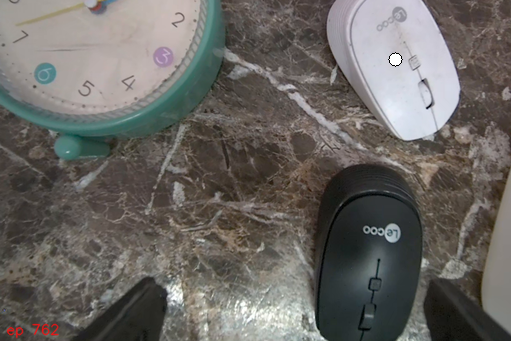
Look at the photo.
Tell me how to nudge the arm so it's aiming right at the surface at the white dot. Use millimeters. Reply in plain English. Just 57 mm to the right and 52 mm up.
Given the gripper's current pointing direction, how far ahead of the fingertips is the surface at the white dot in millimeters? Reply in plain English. Roughly 97 mm ahead of the tips.
